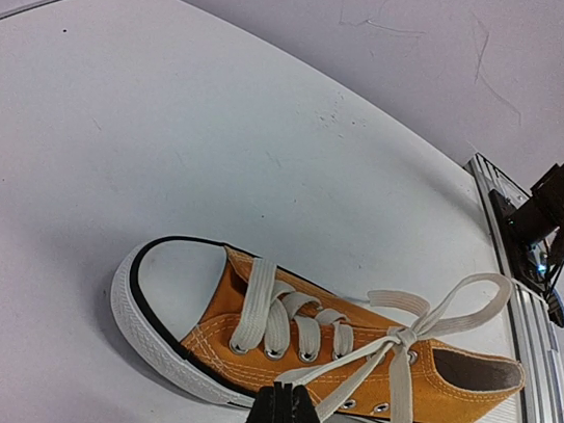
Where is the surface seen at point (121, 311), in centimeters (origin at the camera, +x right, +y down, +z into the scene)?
(-7.6, 4.7, 15.2)

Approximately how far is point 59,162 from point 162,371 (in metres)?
0.165

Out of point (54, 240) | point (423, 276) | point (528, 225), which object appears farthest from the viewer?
point (528, 225)

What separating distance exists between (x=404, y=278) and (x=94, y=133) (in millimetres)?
292

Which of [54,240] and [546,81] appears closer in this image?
[54,240]

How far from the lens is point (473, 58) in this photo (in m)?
0.493

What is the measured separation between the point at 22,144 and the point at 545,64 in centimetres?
72.2

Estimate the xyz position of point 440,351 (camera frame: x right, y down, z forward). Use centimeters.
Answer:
(8.8, 7.7, 17.2)

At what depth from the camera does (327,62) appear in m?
0.560

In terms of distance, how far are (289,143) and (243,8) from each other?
33.5cm

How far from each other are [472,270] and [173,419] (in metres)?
0.354

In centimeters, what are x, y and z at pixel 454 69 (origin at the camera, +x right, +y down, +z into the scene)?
(28.7, -23.9, 51.2)

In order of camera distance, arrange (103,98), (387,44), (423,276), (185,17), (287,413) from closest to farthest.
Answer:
(287,413) < (103,98) < (423,276) < (185,17) < (387,44)

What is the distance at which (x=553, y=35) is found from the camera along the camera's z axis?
1.387ft

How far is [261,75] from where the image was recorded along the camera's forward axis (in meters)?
0.440

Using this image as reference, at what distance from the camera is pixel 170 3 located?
493 mm

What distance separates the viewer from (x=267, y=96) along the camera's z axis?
409 millimetres

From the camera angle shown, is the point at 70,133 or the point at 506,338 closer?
the point at 70,133

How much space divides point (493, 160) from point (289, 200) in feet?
1.652

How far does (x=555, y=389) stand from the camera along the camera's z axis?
11.03 inches

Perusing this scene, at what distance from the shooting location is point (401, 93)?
0.560 m

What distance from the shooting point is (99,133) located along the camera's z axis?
25.3cm
